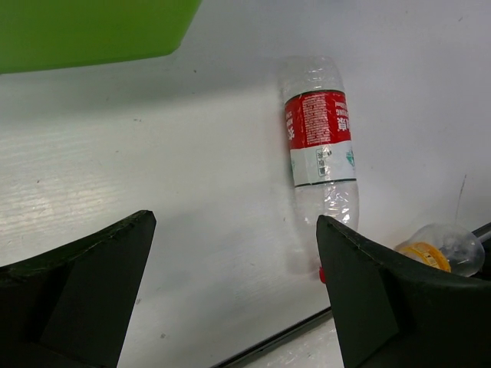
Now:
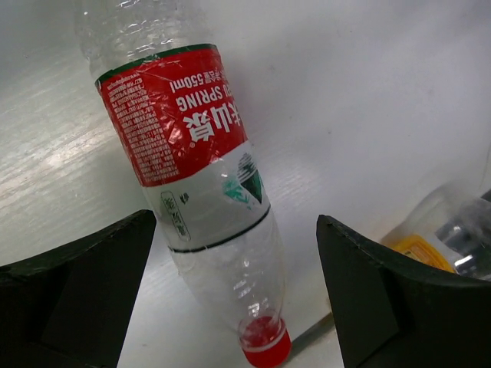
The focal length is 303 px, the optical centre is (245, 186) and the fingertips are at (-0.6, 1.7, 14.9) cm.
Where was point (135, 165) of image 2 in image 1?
[305, 135]
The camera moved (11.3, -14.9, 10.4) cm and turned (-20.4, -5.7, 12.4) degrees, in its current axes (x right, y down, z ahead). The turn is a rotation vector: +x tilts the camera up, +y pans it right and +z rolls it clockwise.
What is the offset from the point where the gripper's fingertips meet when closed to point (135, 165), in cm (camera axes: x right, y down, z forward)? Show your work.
Same point in image 1: (305, 135)
Lens distortion: small
With the camera's turn undone = (305, 135) rotated by (20.4, 5.7, -12.4) degrees = (321, -9)
Shift in x = 321 - 135 = 186 px
Pixels from centre = 321 - 245 = 76 px
Depth = (focal length × move right - pixels from centre × move ahead) / shift = (303 × 11.3 - 76 × 10.4) / 186 = (3423.9 - 790.4) / 186 = 2633.5 / 186 = 14.2 cm
Right of the camera = (x - centre x) × depth / focal length = (135 - 245) × 14.2 / 303 = -5.2 cm
Down from the camera = (y - centre y) × depth / focal length = (165 - 186) × 14.2 / 303 = -1.0 cm
Offset = (right, down, depth) - fingertips = (-5.2, -1.0, 14.2) - (-0.6, 1.7, 14.9) = (-4.6, -2.7, -0.7) cm
Between the fingers? no
